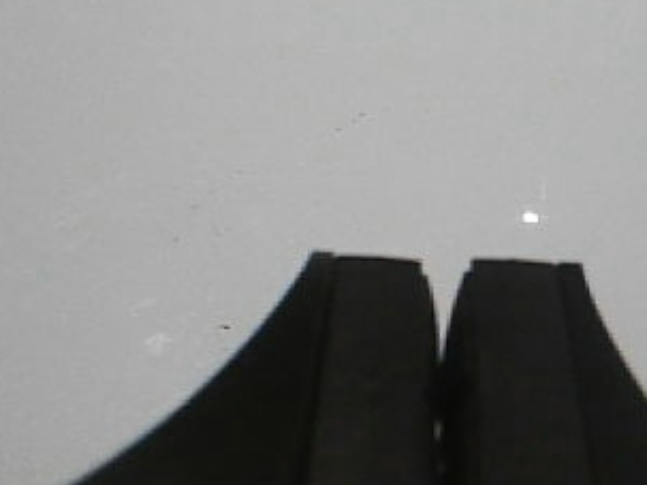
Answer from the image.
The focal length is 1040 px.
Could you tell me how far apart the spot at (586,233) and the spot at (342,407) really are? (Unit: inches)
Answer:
13.0 inches
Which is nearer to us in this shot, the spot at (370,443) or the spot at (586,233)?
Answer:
The spot at (370,443)
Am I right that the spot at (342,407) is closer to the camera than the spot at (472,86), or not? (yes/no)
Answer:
Yes
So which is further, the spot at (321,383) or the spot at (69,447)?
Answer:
The spot at (69,447)
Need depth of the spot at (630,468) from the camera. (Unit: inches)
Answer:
3.2 inches
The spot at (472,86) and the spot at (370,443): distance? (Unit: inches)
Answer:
16.9 inches
